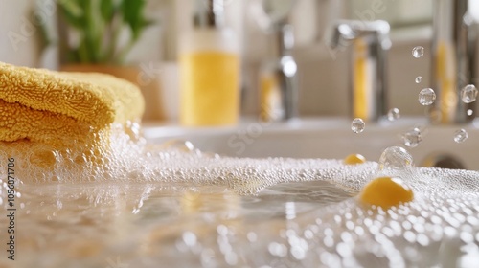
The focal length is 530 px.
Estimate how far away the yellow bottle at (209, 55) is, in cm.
85.1
